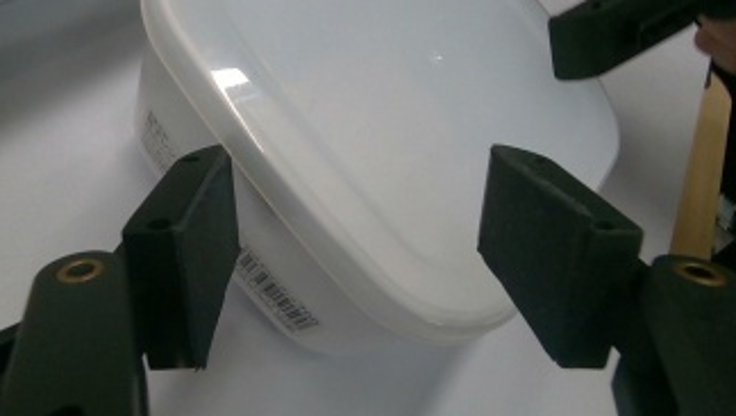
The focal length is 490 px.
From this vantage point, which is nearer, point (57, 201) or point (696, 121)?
point (57, 201)

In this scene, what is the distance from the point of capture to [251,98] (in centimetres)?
8.9

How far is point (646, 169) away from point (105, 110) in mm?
274

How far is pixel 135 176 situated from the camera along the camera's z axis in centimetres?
14.6

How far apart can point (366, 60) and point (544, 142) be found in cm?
5.5

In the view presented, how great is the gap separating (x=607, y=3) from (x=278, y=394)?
14.0cm

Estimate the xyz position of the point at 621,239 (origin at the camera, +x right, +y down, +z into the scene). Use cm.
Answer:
(3.2, 0.4, 6.4)

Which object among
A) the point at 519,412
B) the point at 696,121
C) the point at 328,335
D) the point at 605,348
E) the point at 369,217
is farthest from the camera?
the point at 696,121

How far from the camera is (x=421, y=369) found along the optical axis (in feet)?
0.535

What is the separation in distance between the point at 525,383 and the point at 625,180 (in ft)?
0.467

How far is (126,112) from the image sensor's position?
154mm

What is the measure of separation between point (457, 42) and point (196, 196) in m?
0.097

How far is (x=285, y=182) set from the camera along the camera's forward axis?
0.087m

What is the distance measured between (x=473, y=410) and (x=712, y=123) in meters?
0.317

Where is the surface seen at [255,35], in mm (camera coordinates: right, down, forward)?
(-23, -35, 96)

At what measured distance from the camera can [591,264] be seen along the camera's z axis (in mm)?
66

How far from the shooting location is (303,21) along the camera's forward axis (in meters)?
0.107

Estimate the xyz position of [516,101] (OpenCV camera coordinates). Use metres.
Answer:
(0.041, -0.030, 0.141)

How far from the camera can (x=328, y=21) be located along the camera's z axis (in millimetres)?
113

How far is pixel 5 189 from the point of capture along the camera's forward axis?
0.416 feet

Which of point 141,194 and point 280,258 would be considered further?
point 141,194

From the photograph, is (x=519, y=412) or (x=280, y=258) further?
(x=519, y=412)

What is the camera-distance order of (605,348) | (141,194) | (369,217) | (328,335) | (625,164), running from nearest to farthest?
1. (605,348)
2. (369,217)
3. (328,335)
4. (141,194)
5. (625,164)
